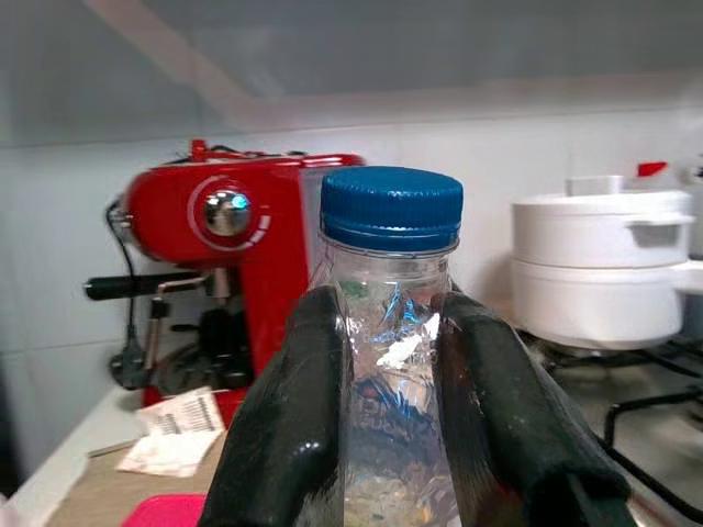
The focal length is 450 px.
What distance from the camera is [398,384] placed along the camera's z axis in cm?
9.2

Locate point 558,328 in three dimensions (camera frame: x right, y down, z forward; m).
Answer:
(0.231, 0.072, 0.501)

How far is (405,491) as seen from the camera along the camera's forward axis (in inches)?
3.91

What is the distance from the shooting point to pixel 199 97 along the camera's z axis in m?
0.623

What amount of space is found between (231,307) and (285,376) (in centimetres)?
45.4

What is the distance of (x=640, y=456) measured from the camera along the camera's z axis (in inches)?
14.40

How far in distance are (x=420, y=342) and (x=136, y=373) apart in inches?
18.48

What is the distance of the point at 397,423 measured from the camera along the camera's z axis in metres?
0.094

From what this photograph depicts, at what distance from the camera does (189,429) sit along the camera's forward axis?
434 millimetres

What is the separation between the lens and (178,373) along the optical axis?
50.4 centimetres

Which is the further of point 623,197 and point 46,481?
point 623,197

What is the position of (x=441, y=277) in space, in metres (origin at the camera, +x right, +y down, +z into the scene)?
(0.018, 0.003, 0.094)

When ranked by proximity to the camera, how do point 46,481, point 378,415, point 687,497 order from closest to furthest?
1. point 378,415
2. point 687,497
3. point 46,481

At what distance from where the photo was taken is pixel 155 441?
433mm

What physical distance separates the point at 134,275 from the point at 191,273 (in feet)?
0.299

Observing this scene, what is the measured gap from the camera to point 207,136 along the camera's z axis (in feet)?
2.076

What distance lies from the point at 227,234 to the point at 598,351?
414 mm

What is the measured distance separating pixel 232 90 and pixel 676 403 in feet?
2.122

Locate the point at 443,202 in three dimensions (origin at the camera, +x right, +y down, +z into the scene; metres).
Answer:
(0.016, -0.011, 0.082)

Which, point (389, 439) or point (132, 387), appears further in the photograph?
point (132, 387)

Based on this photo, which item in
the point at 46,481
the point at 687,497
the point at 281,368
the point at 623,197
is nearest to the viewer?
the point at 281,368

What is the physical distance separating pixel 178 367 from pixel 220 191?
0.222 m

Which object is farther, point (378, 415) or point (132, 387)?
point (132, 387)
